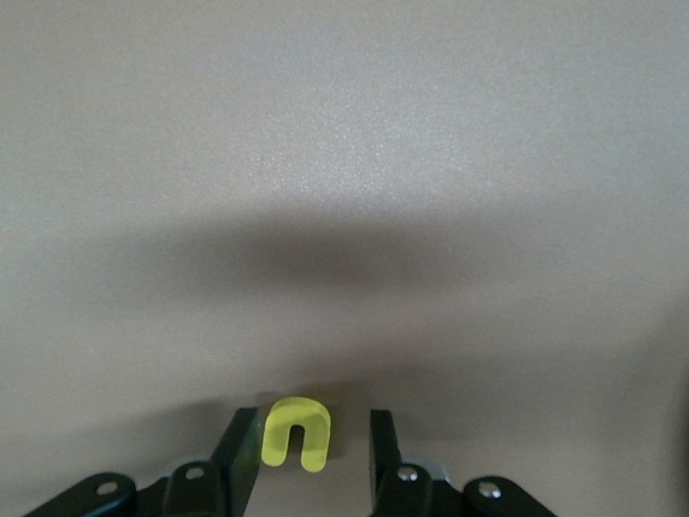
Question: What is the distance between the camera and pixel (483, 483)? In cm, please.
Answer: The camera is 10.8 centimetres from pixel (483, 483).

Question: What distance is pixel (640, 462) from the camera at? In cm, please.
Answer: Roughly 17.0 centimetres.

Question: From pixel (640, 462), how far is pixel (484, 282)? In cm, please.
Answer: 9.0 centimetres

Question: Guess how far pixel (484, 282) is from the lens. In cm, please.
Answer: It's roughly 16.5 centimetres from the lens.

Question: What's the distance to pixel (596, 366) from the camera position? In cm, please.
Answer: That's 16.7 centimetres.

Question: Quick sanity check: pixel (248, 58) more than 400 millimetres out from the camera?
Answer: No.

